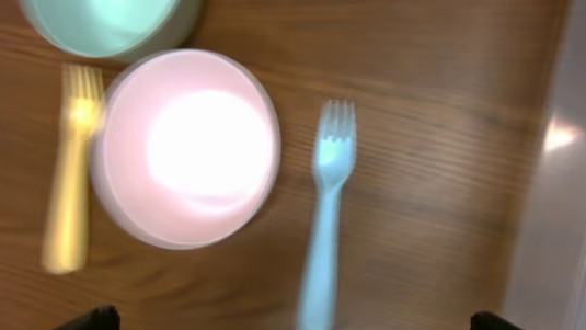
Would a line sliding down from the top of the photo reach the blue fork at (335, 143) before the teal cup?
no
With the photo rotated by two full turns, is the teal cup to the right or left of the blue fork at (335, 143)?
left
In the camera image, the blue fork at (335, 143) is absent from which side of the pale yellow fork at (66, 241): left or right?
left
If paint floods the photo upward from the bottom, does the teal cup stay clear of it longer than the pale yellow fork at (66, 241)?
yes
Answer true or false: in the wrist camera view, the gripper is to the right of the teal cup.
true
